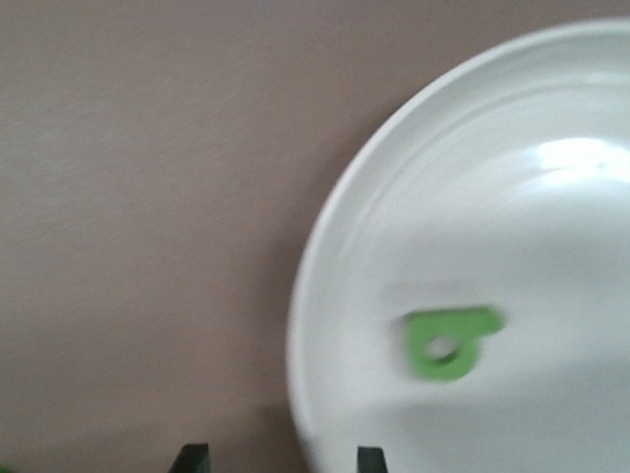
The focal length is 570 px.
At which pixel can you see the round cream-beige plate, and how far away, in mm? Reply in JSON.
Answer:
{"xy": [610, 157], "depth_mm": 188}

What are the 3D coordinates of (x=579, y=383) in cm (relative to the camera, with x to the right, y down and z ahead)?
(9.4, 5.2, 19.5)

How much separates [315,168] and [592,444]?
140mm

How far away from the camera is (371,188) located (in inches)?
7.13

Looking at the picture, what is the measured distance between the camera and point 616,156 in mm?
188

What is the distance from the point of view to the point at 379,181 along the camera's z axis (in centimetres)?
18.1

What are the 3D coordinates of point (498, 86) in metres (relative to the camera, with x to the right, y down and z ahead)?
(0.057, -0.047, 0.179)

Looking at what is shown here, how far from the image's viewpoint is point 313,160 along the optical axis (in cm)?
19.6

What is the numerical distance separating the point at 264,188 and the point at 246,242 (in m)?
0.020

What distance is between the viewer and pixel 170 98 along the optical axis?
0.641 ft

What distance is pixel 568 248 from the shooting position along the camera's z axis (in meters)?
0.192

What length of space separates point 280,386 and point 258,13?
5.08 inches

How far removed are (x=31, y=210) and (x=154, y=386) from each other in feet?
0.249

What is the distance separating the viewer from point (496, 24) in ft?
0.631

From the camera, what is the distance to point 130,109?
7.71 inches
